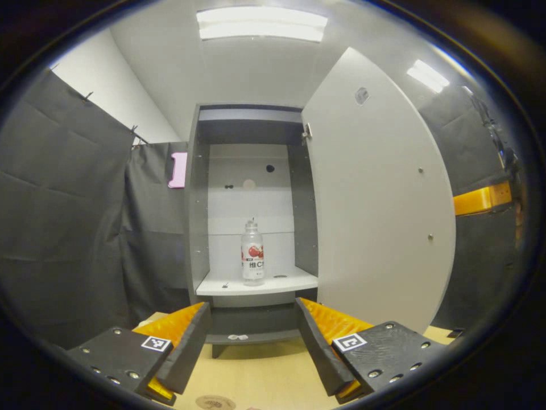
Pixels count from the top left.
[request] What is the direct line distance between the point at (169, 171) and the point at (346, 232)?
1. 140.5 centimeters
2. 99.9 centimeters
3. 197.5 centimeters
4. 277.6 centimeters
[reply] 1
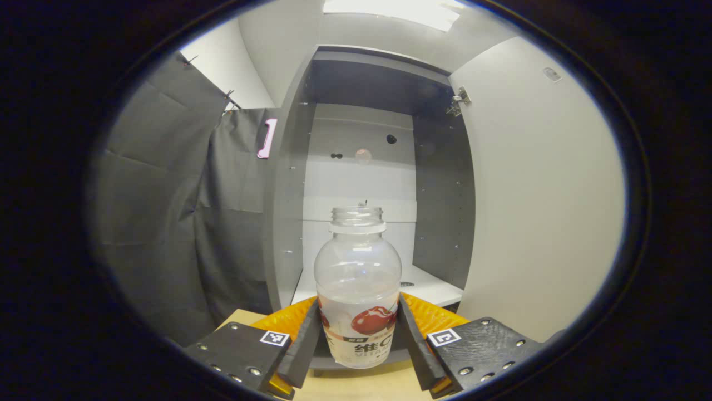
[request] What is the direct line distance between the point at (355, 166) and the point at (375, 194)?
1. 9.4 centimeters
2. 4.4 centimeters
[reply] 1
